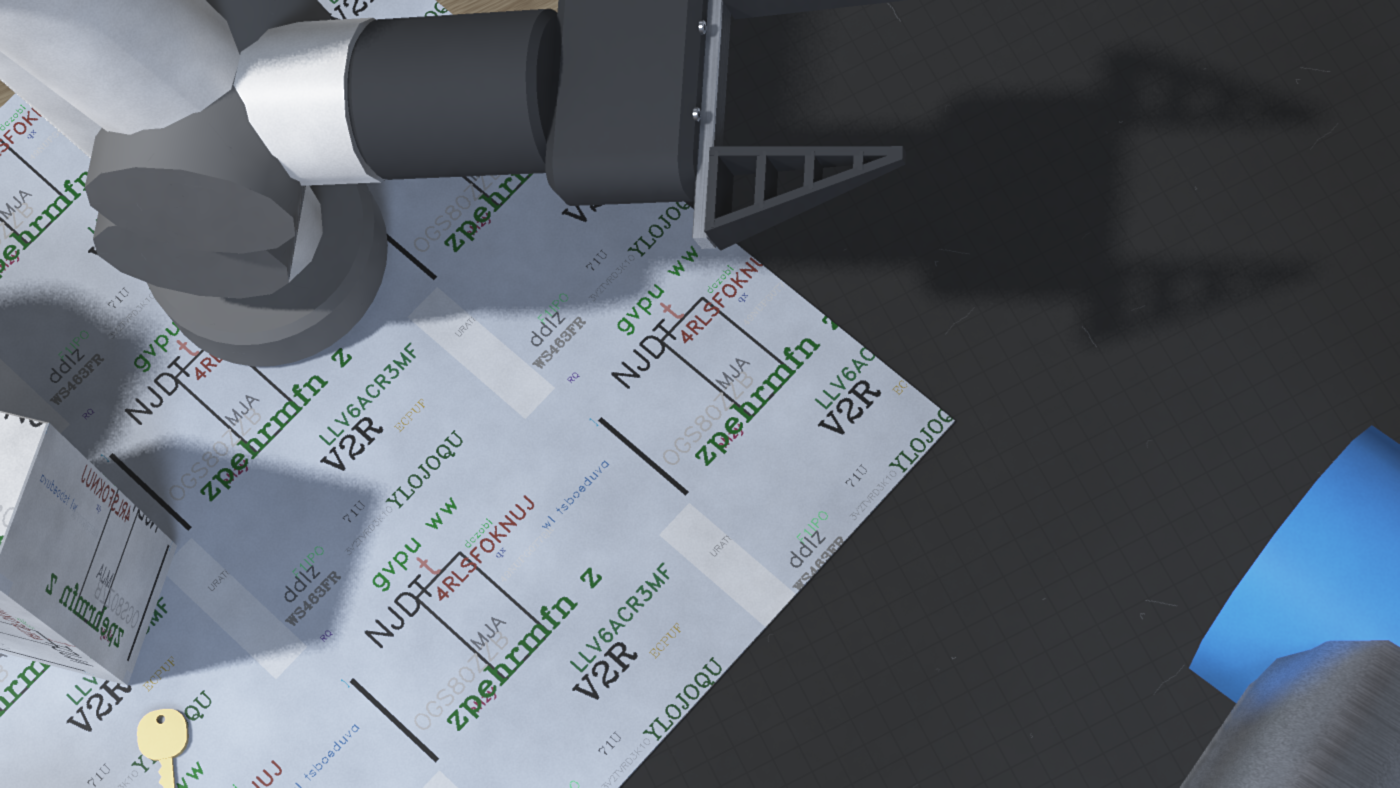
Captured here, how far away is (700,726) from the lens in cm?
109.7

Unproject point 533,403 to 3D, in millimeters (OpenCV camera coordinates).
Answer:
(-73, 4, 1152)

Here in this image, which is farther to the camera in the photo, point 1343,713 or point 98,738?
point 98,738

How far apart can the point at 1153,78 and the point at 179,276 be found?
0.439 m

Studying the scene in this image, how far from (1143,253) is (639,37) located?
296 millimetres

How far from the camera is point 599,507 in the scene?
113.3 cm

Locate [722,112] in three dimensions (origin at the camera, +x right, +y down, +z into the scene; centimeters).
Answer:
(0.8, -10.3, 95.9)

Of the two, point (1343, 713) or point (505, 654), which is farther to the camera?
point (505, 654)

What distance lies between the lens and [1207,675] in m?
0.735

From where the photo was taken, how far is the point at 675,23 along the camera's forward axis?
954mm

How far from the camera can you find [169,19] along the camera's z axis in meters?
0.949

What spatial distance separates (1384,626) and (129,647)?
0.604 m

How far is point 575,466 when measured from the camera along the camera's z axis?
1.140 m

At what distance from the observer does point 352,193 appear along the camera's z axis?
1158mm

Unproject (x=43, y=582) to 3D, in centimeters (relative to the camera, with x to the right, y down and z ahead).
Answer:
(-25.6, 7.4, 102.1)

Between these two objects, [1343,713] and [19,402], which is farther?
[19,402]

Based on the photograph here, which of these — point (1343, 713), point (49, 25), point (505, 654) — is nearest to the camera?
point (1343, 713)

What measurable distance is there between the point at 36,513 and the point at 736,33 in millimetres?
400

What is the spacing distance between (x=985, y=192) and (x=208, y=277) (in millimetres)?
343

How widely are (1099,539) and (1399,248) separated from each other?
0.186 m

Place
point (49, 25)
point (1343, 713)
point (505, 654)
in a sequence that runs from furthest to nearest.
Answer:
point (505, 654), point (49, 25), point (1343, 713)

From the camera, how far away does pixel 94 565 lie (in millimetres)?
1065

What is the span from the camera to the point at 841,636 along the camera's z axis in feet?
3.619
